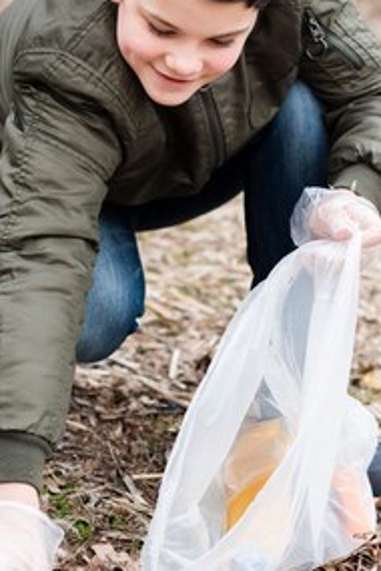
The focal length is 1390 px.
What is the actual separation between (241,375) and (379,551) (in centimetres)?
38

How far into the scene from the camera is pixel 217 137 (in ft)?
7.11

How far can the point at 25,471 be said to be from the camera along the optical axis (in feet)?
5.91

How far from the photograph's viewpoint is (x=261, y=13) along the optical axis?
2130mm

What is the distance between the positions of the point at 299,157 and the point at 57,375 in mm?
689

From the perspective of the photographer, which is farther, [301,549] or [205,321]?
[205,321]

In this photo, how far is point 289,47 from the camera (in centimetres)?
219

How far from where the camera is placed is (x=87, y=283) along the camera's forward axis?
6.30 feet

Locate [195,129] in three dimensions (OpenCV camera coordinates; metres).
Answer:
(0.01, -0.24, 2.13)

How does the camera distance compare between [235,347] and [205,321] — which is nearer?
[235,347]

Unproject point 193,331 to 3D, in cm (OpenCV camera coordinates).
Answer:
(1, 10, 295)

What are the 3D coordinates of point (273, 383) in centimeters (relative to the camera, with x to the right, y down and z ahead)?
(12, 15, 208)

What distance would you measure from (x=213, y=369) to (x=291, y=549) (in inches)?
11.0

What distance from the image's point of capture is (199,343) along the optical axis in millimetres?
2891

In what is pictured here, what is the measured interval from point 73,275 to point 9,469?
276 mm

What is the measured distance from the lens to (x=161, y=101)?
1.95m

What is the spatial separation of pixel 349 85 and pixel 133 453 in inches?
28.9

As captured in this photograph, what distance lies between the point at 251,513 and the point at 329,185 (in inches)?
23.8

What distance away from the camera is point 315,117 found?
7.62ft

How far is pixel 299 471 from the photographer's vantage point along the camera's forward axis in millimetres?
1990

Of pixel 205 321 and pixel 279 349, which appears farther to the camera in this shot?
pixel 205 321
